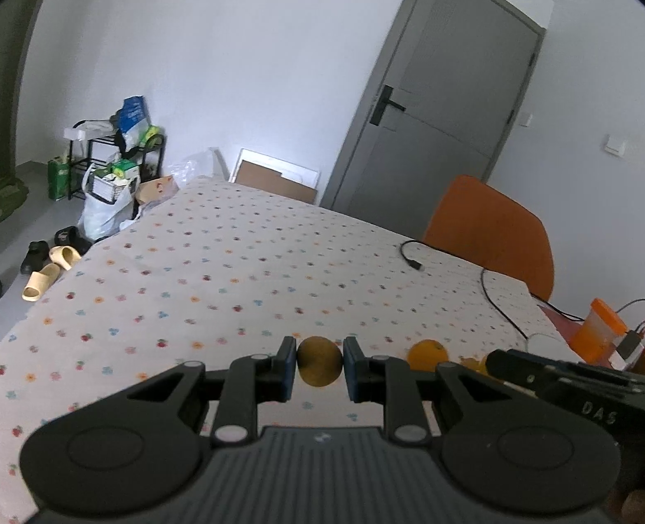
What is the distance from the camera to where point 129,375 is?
15.7 centimetres

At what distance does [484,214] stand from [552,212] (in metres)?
0.696

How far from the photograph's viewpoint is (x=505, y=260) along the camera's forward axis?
769 mm

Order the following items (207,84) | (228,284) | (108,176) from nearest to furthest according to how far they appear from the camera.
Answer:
1. (228,284)
2. (108,176)
3. (207,84)

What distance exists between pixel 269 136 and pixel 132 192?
797 mm

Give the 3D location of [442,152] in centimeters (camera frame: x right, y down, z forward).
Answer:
(69.0, -63.5, 159.0)

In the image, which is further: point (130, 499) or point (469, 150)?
point (469, 150)

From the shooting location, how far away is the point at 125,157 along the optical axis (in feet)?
4.540

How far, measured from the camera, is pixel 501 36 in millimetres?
1206

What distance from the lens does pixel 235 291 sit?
0.268 meters

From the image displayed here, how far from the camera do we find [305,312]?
0.910 feet

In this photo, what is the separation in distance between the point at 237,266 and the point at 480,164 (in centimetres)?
177.5

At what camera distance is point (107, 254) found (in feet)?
0.774

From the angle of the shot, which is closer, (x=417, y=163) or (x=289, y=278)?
(x=289, y=278)

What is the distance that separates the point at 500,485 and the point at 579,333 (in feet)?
2.083

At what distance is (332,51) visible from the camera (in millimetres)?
1341

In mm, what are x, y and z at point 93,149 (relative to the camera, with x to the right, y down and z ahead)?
(-1487, -748, 1484)

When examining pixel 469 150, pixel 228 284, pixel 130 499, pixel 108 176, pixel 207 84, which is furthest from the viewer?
pixel 469 150

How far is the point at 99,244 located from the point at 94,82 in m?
1.980

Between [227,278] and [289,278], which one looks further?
[289,278]

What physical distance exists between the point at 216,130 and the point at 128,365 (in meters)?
1.667

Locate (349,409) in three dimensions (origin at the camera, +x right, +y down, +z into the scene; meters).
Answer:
(0.019, 0.104, 0.199)

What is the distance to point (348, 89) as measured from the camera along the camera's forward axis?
1.449 m
